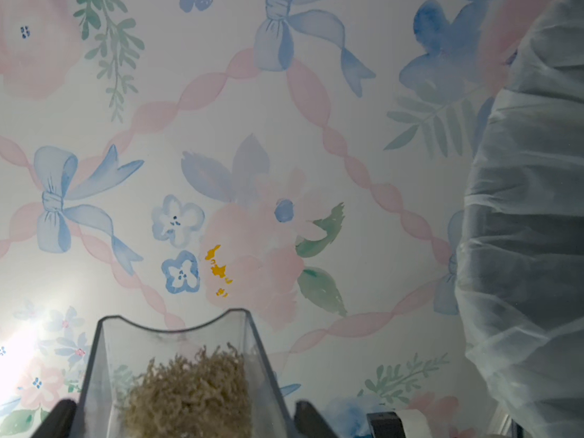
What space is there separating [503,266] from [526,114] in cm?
7.9

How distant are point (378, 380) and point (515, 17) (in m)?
0.48

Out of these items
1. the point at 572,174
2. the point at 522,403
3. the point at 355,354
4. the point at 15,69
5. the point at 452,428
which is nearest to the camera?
the point at 522,403

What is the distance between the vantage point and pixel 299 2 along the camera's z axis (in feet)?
1.52

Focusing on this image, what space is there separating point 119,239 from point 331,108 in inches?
13.11

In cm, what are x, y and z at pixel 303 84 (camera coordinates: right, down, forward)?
(0.9, -16.4, 48.4)

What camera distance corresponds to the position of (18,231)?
16.84 inches

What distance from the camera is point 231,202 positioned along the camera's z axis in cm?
49.2

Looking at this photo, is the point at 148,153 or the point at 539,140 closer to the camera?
the point at 539,140

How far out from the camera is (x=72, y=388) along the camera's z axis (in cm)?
50.0

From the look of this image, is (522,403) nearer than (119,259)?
Yes

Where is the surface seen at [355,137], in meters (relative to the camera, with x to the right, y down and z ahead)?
(0.076, -0.101, 0.513)

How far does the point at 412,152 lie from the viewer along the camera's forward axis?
1.745 ft

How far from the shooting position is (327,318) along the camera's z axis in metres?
0.56

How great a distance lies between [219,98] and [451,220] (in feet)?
1.16

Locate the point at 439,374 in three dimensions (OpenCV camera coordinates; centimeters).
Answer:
(20.8, 21.8, 62.0)

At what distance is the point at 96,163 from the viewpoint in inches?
17.23

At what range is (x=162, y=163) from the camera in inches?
18.08

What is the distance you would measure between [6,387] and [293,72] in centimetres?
63.1

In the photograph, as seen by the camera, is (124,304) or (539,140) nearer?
(539,140)

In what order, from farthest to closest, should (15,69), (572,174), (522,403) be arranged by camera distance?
1. (15,69)
2. (572,174)
3. (522,403)

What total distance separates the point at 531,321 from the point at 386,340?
391 mm

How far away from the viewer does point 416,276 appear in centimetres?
57.4
